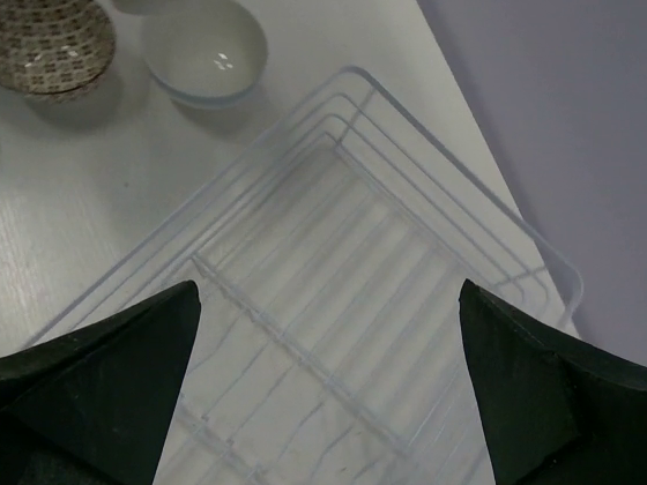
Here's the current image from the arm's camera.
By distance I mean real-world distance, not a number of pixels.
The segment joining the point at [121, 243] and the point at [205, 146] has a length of 0.128 m.
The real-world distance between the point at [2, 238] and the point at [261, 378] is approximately 0.263 m.
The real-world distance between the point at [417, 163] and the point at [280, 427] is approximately 0.323 m.
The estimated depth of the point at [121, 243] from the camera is 0.435 m.
